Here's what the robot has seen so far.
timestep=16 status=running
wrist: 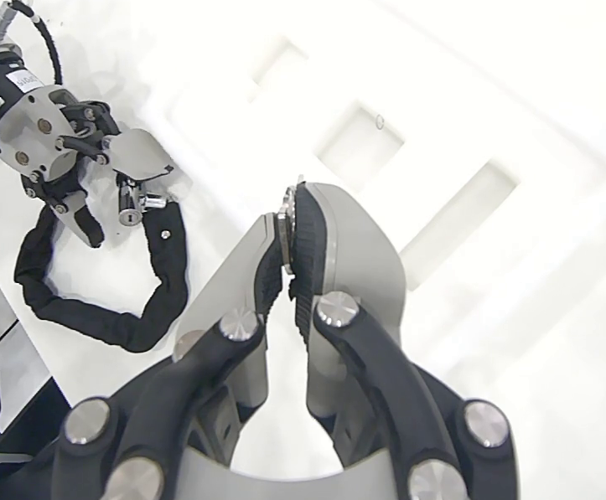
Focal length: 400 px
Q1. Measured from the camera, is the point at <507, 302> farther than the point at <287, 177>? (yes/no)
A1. no

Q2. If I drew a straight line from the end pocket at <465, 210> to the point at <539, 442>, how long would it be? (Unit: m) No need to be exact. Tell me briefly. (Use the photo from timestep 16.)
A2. Roughly 0.16 meters in a straight line.

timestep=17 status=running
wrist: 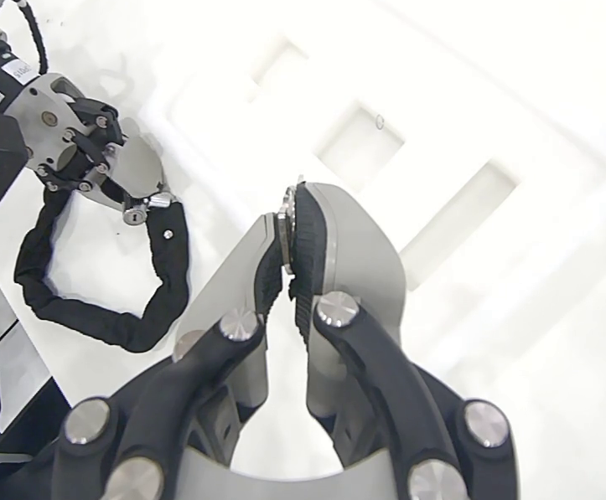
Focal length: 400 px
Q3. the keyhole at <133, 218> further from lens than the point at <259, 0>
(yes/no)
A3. yes

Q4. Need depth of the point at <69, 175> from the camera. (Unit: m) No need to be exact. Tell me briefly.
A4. 0.32 meters from the camera.

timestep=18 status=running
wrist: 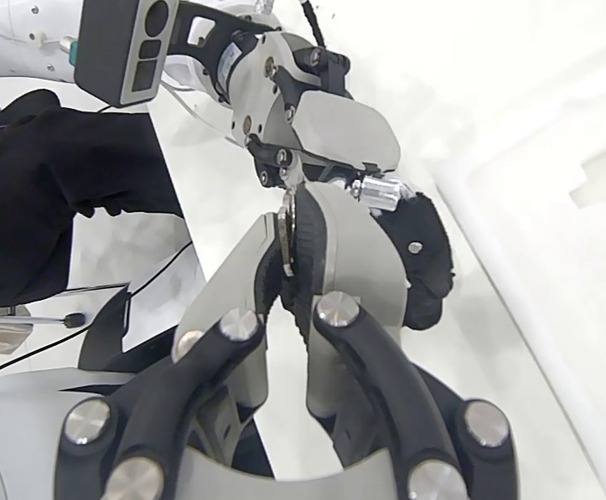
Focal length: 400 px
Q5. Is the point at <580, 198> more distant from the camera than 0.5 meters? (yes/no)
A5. no

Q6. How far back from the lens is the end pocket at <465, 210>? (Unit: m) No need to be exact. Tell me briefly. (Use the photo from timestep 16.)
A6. Roughly 0.25 meters.

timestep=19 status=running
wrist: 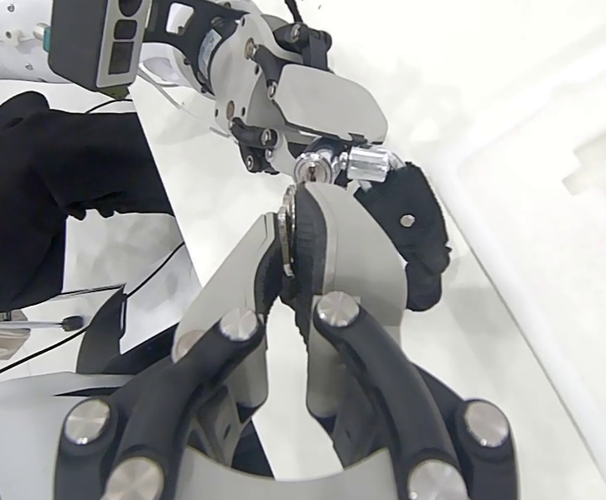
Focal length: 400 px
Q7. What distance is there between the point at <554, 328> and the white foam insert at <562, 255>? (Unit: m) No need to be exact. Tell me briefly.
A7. Best guess: 0.05 meters.

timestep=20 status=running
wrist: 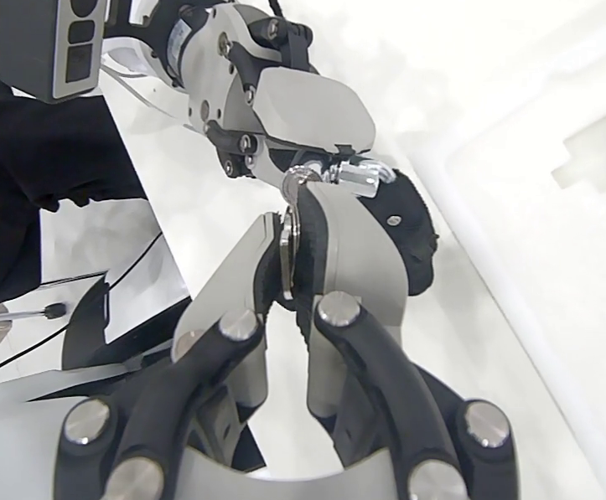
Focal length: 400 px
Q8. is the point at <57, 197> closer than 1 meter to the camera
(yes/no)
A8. yes

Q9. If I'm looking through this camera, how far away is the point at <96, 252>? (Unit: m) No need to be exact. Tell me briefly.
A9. It's about 1.29 meters away.

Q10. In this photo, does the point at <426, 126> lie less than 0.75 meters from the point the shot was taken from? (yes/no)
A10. yes

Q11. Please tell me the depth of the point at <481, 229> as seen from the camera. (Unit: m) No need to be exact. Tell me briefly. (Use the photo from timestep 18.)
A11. Approximately 0.28 meters.

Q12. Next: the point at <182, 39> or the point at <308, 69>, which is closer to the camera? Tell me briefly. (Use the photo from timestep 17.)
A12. Looks like the point at <308, 69>.

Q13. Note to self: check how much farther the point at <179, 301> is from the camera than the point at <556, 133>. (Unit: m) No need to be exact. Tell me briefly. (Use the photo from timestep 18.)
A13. Approximately 0.49 meters.

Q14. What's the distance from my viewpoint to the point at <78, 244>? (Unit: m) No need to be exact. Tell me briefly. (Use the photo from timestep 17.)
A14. It's roughly 0.39 meters from the lens.

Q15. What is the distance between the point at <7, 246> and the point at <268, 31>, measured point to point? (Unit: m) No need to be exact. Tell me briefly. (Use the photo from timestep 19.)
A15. Around 0.65 meters.

